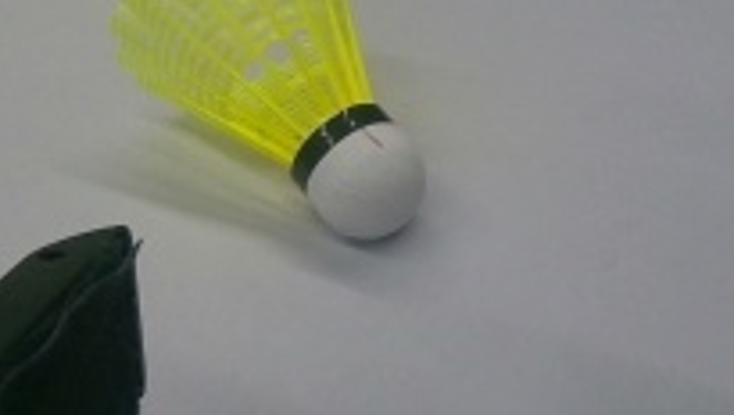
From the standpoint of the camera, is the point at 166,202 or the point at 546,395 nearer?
the point at 546,395

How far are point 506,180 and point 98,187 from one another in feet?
0.339

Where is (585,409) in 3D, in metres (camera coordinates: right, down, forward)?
(0.041, 0.038, 0.145)

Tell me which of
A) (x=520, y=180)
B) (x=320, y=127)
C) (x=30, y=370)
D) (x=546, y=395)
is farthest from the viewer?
(x=520, y=180)

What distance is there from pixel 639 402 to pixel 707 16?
153mm

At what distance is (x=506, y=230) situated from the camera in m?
0.181

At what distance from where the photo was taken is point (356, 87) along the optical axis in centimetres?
17.6

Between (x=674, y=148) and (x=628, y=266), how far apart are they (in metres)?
0.047

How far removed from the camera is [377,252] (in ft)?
0.582

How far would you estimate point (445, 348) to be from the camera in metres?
0.157

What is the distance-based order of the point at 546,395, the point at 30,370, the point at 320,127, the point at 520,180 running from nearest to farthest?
1. the point at 30,370
2. the point at 546,395
3. the point at 320,127
4. the point at 520,180

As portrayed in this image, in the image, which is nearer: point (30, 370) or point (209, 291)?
point (30, 370)

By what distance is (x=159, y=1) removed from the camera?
0.588 feet

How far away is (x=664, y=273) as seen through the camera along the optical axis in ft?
0.552

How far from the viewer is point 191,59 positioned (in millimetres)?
182

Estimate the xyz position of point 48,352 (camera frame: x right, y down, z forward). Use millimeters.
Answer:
(-29, 13, 71)

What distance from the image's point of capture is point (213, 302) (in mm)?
169

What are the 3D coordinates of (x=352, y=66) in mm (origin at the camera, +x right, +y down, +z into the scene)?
(-3, -32, 178)

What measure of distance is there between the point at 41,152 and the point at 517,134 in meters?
0.128

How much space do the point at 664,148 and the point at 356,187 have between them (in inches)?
3.42

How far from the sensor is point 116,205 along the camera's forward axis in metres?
0.194

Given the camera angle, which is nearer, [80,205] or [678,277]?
[678,277]

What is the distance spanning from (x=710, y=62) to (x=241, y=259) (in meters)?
0.150
